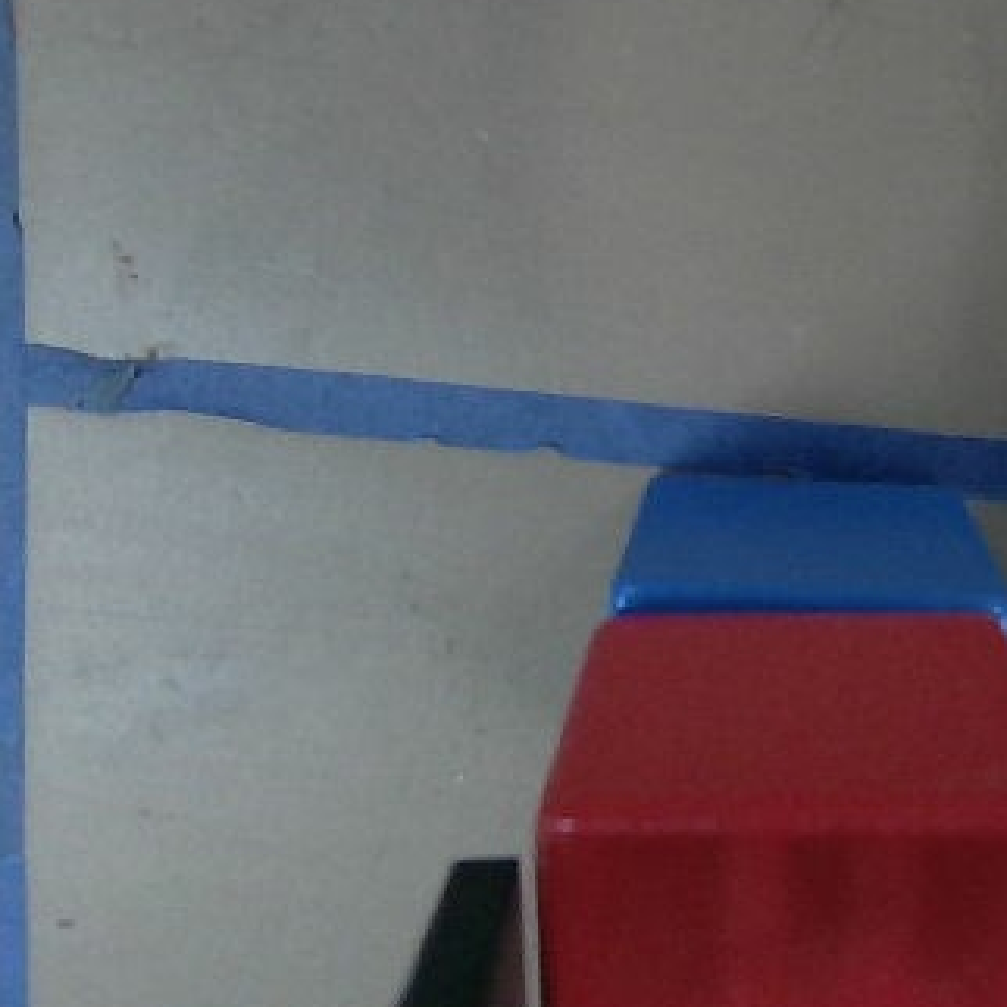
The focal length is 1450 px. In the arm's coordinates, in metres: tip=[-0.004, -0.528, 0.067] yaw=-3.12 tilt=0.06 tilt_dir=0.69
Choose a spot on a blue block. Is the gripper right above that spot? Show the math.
Blue block: at (720, 542)
Going straight down, the gripper lands at: (801, 927)
Error right in the picture ≈ -0.009 m
Error up in the picture ≈ 0.034 m
Picture right, in the arm's axes = (cos(yaw), sin(yaw)) = (cos(-3.12), sin(-3.12)) = (-1.000, -0.022)
Picture up, in the arm's axes = (-sin(yaw), cos(yaw)) = (0.022, -1.000)
Move = error right · picture right + error up · picture up = -0.009 · (-1.000, -0.022) + 0.034 · (0.022, -1.000) = (0.010, -0.034) m
Goal = tip + move = (-0.004, -0.528) + (0.010, -0.034) = (0.006, -0.562) m
Length of the move = √(0.010² + (-0.034)²) = 0.035 m
Lined up (within 0.02 m)? 0.035 ≥ 0.02, so no
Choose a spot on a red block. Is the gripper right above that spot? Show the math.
Red block: at (817, 858)
Going straight down, the gripper lands at: (801, 927)
Error right in the picture ≈ 0.000 m
Error up in the picture ≈ 0.021 m
Picture right, in the arm's axes = (cos(yaw), sin(yaw)) = (cos(-3.12), sin(-3.12)) = (-1.000, -0.022)
Picture up, in the arm's axes = (-sin(yaw), cos(yaw)) = (0.022, -1.000)
Move = error right · picture right + error up · picture up = 0.000 · (-1.000, -0.022) + 0.021 · (0.022, -1.000) = (0.000, -0.021) m
Goal = tip + move = (-0.004, -0.528) + (0.000, -0.021) = (-0.004, -0.549) m
Length of the move = √(0.000² + (-0.021)²) = 0.021 m
Lined up (within 0.02 m)? 0.021 ≥ 0.02, so no
